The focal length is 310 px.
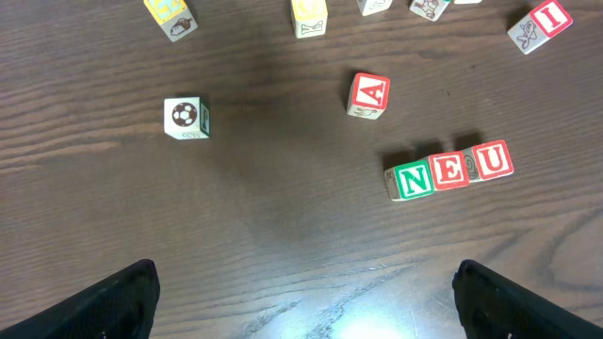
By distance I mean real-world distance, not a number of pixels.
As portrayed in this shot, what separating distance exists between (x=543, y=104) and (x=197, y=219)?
34.8 cm

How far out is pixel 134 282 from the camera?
0.086 meters

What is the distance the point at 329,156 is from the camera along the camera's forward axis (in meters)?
0.286

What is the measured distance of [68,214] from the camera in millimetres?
275

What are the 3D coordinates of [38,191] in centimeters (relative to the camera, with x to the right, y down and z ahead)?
(-24.3, 2.0, 27.7)

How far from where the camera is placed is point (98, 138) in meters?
0.284

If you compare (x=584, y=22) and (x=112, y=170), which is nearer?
(x=112, y=170)

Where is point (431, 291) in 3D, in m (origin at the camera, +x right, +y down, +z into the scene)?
(0.115, 0.109, 0.272)

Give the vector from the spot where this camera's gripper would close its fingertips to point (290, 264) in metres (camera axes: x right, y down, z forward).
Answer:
(-0.011, 0.050, 0.178)

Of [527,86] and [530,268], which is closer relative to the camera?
[530,268]

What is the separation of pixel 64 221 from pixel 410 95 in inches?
13.44

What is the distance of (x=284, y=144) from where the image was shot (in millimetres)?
286

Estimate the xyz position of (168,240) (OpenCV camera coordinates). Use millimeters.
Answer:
(-122, 64, 274)

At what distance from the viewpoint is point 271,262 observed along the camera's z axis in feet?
0.896

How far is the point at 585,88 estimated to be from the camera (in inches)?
11.77

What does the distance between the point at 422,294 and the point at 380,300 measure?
0.127 ft

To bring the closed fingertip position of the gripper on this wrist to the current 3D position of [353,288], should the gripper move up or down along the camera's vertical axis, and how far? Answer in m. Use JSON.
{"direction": "down", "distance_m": 0.072}

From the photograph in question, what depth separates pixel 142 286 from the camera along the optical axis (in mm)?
90

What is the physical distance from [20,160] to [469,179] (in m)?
0.408

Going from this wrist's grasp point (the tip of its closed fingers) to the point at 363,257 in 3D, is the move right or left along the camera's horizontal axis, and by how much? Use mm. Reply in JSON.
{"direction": "right", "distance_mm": 55}

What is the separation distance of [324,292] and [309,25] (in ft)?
0.792

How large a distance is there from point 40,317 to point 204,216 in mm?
216

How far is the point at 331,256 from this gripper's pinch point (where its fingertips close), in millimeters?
187

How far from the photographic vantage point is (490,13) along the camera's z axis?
30.6cm

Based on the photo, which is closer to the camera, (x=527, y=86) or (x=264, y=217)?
(x=264, y=217)
